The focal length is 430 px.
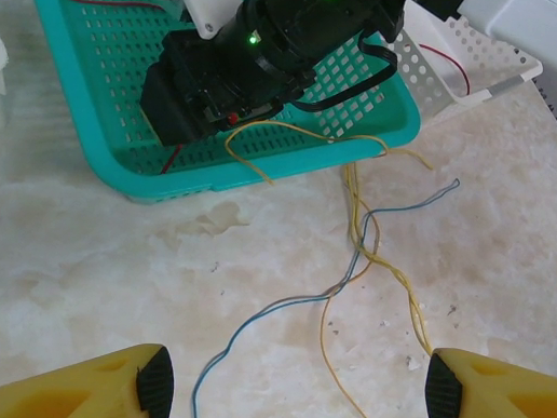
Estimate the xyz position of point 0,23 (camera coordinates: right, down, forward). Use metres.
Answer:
(-0.232, -0.155, 0.361)

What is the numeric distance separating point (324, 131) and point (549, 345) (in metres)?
0.342

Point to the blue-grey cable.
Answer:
(271, 310)

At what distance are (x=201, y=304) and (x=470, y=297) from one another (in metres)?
0.282

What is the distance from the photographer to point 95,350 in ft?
0.953

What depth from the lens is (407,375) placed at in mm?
371

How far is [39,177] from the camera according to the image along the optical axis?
1.059 ft

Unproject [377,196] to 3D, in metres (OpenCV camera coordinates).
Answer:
(0.104, -0.013, 0.443)

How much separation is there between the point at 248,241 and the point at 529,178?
0.421 meters

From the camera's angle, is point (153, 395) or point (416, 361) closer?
point (153, 395)

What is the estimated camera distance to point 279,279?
0.363 meters

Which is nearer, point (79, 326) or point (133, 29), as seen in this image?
point (79, 326)

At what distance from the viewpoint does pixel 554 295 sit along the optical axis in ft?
1.593

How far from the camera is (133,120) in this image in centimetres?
37.1

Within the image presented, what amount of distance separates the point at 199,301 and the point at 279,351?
2.94 inches

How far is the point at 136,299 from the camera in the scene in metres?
0.313

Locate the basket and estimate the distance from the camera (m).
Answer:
(87,111), 0.244 m

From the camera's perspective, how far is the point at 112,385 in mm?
73

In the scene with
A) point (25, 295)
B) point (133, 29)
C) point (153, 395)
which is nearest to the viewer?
point (153, 395)
